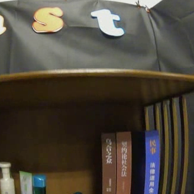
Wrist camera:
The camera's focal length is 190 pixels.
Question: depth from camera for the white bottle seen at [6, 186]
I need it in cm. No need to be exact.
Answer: 43

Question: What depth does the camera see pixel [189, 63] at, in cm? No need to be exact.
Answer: 111

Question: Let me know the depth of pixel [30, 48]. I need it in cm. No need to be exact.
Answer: 107

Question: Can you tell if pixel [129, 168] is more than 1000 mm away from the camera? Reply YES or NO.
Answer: NO.

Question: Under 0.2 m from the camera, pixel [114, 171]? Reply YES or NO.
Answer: NO.

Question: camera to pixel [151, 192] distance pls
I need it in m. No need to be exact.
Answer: 0.43

